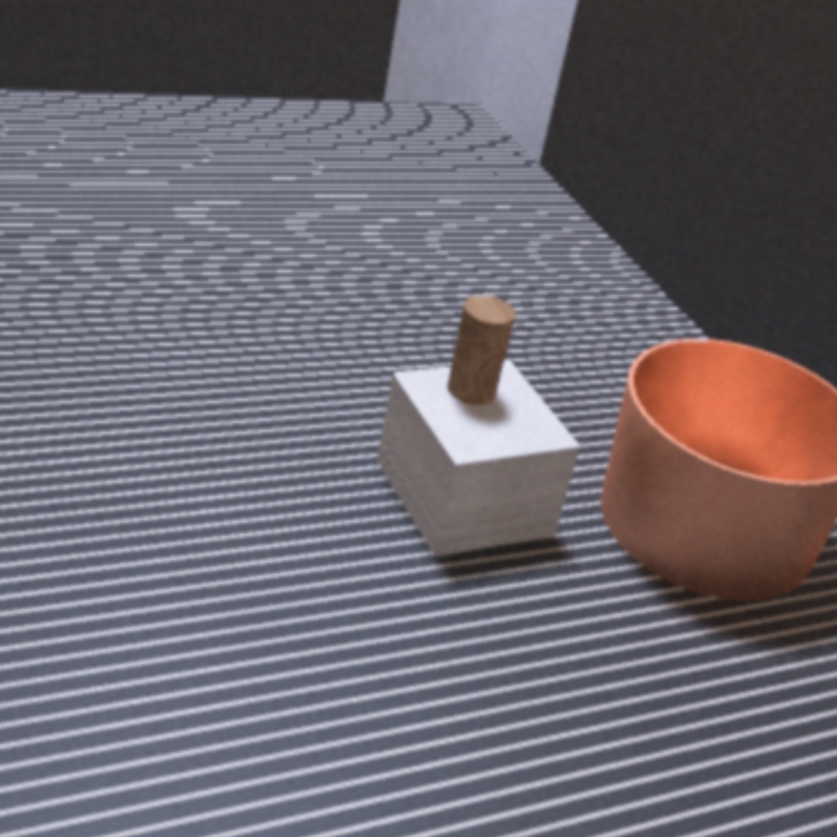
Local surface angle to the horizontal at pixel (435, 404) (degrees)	0°
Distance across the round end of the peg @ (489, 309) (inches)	1.0 inches
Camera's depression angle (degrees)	35°
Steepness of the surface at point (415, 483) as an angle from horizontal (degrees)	90°
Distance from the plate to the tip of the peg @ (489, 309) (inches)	1.8 inches
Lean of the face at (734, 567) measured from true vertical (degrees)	4°
